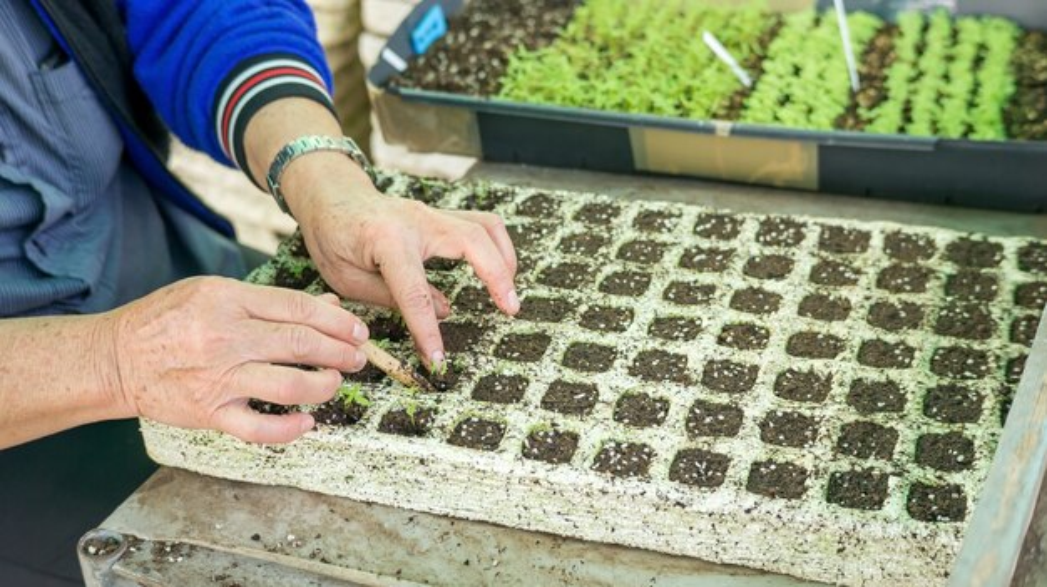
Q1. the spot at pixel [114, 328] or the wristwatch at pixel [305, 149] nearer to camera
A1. the spot at pixel [114, 328]

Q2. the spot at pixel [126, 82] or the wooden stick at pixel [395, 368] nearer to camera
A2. the wooden stick at pixel [395, 368]

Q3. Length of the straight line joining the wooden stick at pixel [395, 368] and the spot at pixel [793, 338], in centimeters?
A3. 25.9 centimeters

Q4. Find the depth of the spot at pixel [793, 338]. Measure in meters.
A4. 1.169 meters

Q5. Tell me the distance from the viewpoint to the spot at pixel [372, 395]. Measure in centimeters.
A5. 115.1 centimeters

